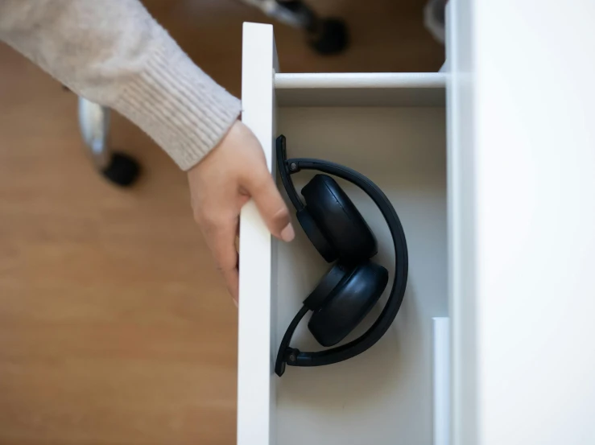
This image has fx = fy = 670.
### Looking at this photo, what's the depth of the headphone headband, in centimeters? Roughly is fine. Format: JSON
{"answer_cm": 50}

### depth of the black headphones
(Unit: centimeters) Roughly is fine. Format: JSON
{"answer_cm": 51}

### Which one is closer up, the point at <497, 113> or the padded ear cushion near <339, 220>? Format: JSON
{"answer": "point at <497, 113>"}

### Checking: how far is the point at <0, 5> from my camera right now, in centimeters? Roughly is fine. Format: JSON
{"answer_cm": 44}

